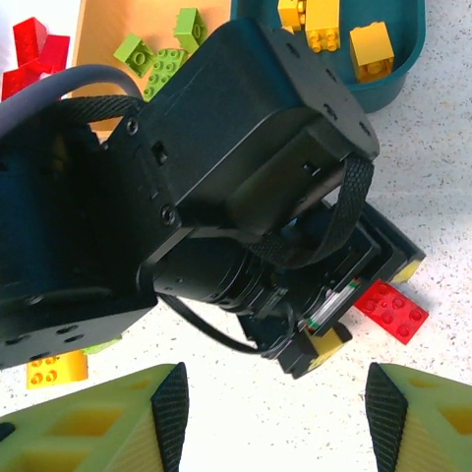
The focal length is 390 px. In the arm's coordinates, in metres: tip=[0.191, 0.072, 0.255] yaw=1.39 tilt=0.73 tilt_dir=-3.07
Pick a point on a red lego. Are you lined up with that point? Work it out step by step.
Red lego: at (382, 304)
Going straight down, the gripper lands at: (332, 351)
Gap right in the image ≈ 0.037 m
Gap up in the image ≈ 0.035 m
Image right, in the arm's axes = (cos(yaw), sin(yaw)) = (cos(1.39), sin(1.39)) = (0.180, 0.984)
Image up, in the arm's axes = (-sin(yaw), cos(yaw)) = (-0.984, 0.180)
Move = gap right × image right + gap up × image up = 0.037 × (0.180, 0.984) + 0.035 × (-0.984, 0.180) = (-0.028, 0.043) m
New position = tip + move = (0.191, 0.072) + (-0.028, 0.043) = (0.163, 0.115) m
Distance to move = √((-0.028)² + 0.043²) = 0.051 m
Lined up (within 0.02 m)? 0.051 ≥ 0.02, so no
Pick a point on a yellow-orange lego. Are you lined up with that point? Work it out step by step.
Yellow-orange lego: at (371, 44)
Going straight down, the gripper lands at: (332, 351)
Gap right in the image ≈ 0.044 m
Gap up in the image ≈ 0.264 m
Image right, in the arm's axes = (cos(yaw), sin(yaw)) = (cos(1.39), sin(1.39)) = (0.180, 0.984)
Image up, in the arm's axes = (-sin(yaw), cos(yaw)) = (-0.984, 0.180)
Move = gap right × image right + gap up × image up = 0.044 × (0.180, 0.984) + 0.264 × (-0.984, 0.180) = (-0.252, 0.091) m
New position = tip + move = (0.191, 0.072) + (-0.252, 0.091) = (-0.061, 0.163) m
Distance to move = √((-0.252)² + 0.091²) = 0.268 m
Lined up (within 0.02 m)? 0.268 ≥ 0.02, so no
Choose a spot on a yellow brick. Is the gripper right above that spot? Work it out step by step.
Yellow brick: at (67, 368)
Going straight down, the gripper lands at: (332, 351)
Gap right in the image ≈ -0.254 m
Gap up in the image ≈ -0.019 m
Image right, in the arm's axes = (cos(yaw), sin(yaw)) = (cos(1.39), sin(1.39)) = (0.180, 0.984)
Image up, in the arm's axes = (-sin(yaw), cos(yaw)) = (-0.984, 0.180)
Move = gap right × image right + gap up × image up = -0.254 × (0.180, 0.984) + (-0.019) × (-0.984, 0.180) = (-0.027, -0.253) m
New position = tip + move = (0.191, 0.072) + (-0.027, -0.253) = (0.164, -0.181) m
Distance to move = √((-0.027)² + (-0.253)²) = 0.254 m
Lined up (within 0.02 m)? 0.254 ≥ 0.02, so no
